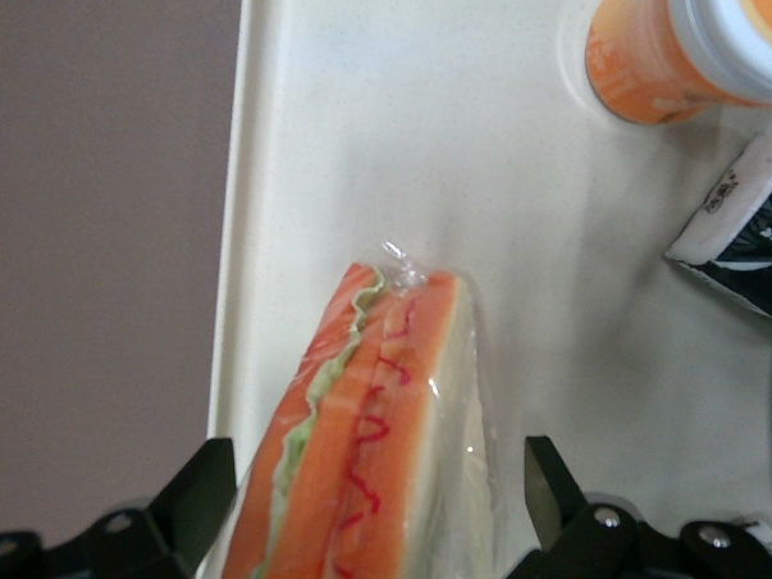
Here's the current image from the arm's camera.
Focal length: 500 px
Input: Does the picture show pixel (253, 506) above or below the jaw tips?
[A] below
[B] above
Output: [A] below
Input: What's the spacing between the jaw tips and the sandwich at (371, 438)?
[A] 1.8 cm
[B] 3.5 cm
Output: [B] 3.5 cm
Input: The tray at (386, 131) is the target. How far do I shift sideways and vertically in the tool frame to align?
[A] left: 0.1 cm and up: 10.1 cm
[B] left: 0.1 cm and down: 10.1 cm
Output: [A] left: 0.1 cm and up: 10.1 cm
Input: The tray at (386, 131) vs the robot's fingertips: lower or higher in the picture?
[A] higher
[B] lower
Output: [A] higher
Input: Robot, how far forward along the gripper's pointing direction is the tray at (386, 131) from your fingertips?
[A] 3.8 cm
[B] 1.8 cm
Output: [A] 3.8 cm
